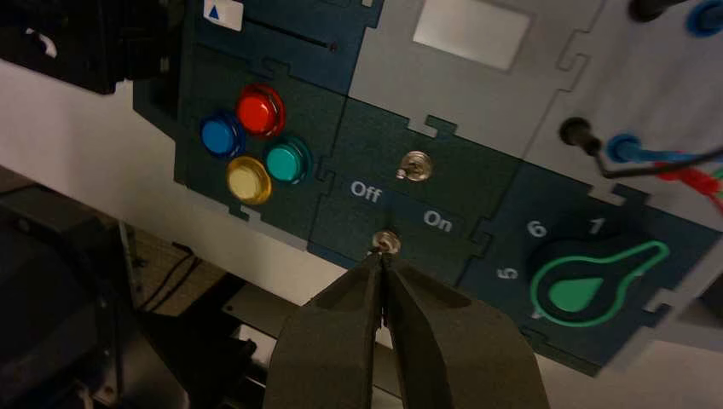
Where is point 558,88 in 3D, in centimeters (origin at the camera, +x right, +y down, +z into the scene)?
(9.3, -5.5, 16.9)

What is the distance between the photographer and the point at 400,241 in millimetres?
223

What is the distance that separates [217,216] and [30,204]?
0.144 meters

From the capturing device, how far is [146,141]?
14.22 inches

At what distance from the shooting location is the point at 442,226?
211 millimetres

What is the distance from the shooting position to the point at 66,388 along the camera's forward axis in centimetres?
32.9

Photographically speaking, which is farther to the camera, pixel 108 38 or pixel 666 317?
pixel 666 317

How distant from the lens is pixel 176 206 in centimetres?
38.2

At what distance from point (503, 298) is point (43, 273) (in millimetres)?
325

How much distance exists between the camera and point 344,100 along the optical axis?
0.202m

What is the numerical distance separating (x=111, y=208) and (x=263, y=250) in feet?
0.670

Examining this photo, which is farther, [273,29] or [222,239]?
[222,239]

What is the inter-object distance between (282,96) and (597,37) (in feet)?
0.522

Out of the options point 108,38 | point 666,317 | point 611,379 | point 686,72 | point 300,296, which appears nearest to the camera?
point 108,38

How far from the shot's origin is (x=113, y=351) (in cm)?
31.7

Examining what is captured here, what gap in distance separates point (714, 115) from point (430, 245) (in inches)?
5.54

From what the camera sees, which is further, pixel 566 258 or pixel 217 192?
pixel 217 192

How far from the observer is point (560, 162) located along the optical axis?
17.9cm

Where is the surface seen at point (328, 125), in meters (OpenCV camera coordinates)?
(-0.017, -0.046, 0.210)

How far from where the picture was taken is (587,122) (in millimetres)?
169

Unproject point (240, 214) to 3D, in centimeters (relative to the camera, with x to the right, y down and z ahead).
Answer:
(-8.3, 0.6, 25.3)

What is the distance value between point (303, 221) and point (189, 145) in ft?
0.307

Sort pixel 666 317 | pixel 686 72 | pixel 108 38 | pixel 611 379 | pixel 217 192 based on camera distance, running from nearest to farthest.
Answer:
pixel 108 38
pixel 686 72
pixel 666 317
pixel 217 192
pixel 611 379
